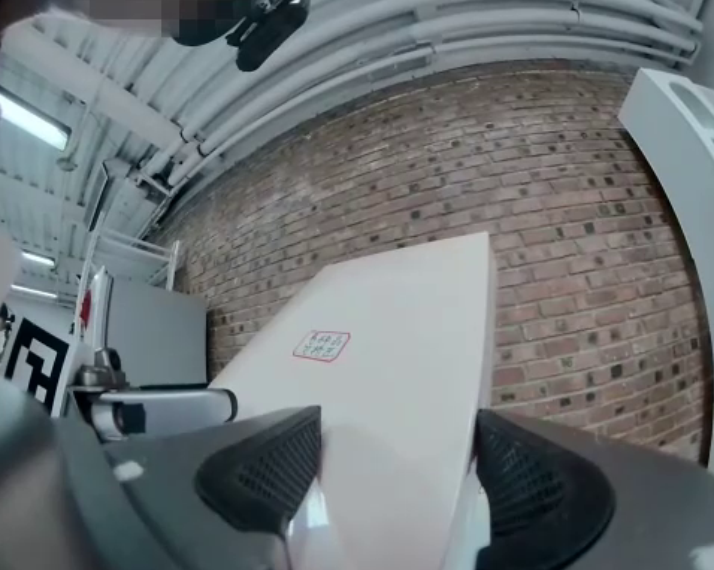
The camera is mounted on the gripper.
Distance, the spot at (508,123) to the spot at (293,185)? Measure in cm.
about 103.8 centimeters
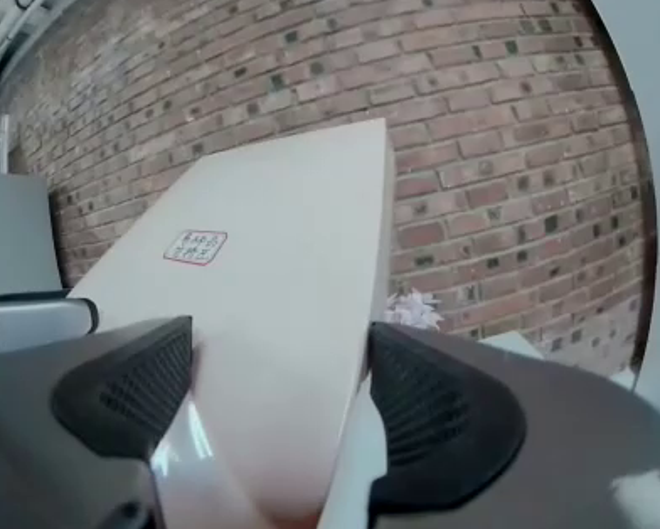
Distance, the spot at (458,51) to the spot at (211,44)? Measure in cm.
about 70.6 centimeters
